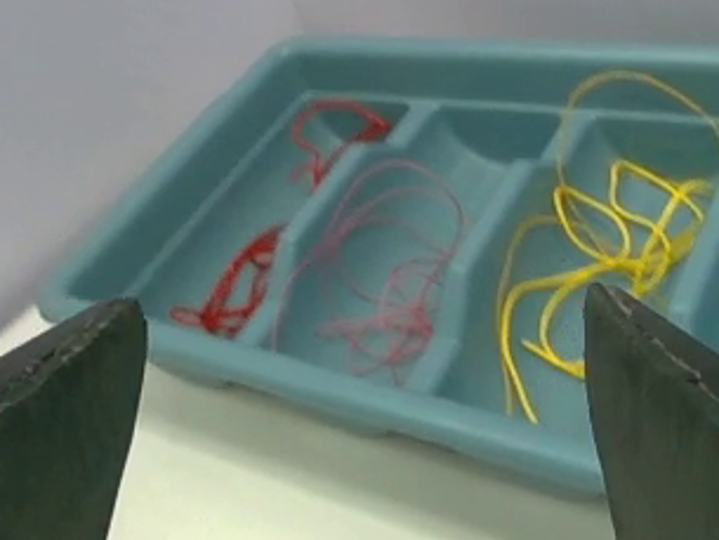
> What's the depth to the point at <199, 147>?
65.8cm
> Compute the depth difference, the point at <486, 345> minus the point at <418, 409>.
8.8cm
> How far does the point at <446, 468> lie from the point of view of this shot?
50.8cm
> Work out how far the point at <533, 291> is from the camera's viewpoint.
53.8cm
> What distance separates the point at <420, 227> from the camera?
62.4cm
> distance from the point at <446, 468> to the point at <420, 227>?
17.8cm
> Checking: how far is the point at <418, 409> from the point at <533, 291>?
14.7cm
